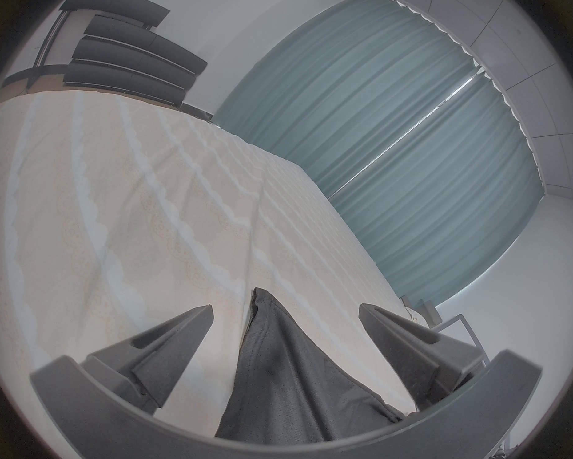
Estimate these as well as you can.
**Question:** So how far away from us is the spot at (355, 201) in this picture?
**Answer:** Around 4.3 feet.

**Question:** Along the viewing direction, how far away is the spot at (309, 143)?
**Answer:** Around 4.3 feet.

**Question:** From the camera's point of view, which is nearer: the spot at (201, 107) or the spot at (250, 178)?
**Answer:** The spot at (250, 178).

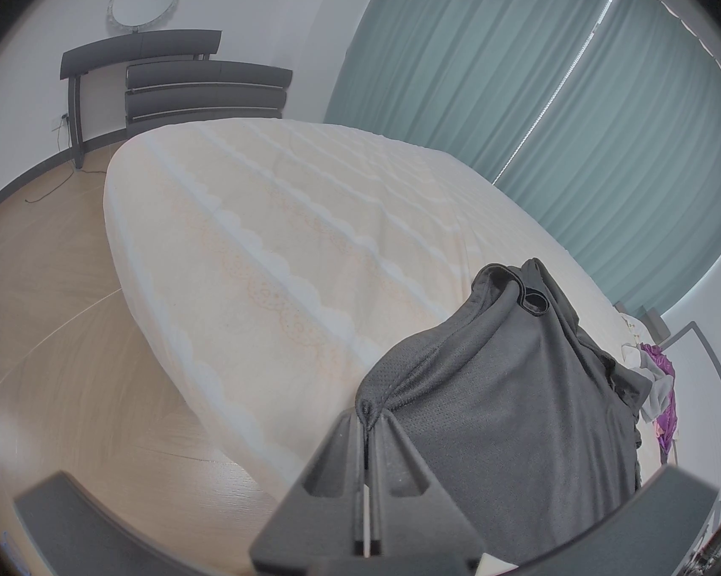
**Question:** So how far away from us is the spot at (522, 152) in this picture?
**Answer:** Around 3.5 feet.

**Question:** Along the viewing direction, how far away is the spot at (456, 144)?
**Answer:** Around 4.3 feet.

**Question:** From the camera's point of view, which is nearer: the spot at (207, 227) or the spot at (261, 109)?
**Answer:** The spot at (207, 227).

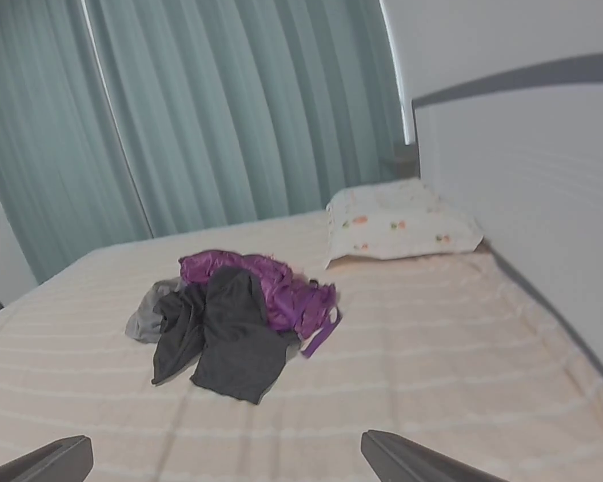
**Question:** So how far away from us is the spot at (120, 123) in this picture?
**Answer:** Around 5.4 feet.

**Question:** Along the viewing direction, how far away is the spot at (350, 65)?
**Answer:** Around 5.1 feet.

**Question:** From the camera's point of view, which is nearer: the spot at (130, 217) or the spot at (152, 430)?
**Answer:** The spot at (152, 430).

